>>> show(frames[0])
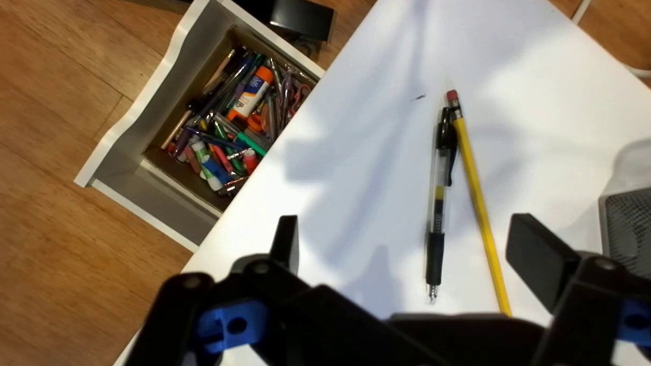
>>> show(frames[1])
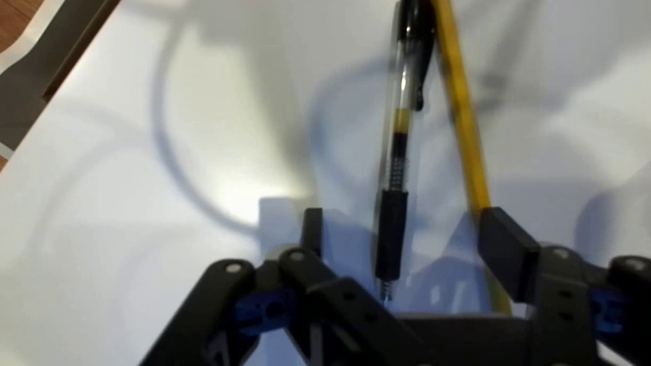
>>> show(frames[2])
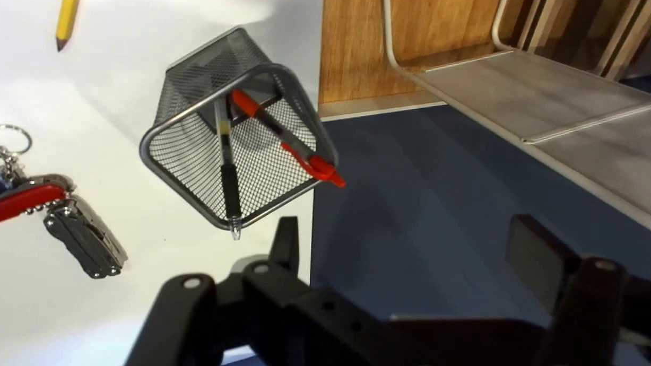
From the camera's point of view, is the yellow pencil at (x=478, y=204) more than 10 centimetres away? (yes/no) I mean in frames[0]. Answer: yes
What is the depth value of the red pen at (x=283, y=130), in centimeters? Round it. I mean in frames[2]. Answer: Its depth is about 27 centimetres.
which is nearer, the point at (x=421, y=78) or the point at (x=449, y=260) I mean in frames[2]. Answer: That would be the point at (x=449, y=260).
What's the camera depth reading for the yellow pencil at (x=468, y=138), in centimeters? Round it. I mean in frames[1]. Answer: It's about 17 centimetres away.
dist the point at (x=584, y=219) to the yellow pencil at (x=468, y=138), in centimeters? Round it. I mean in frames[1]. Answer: Just about 7 centimetres.
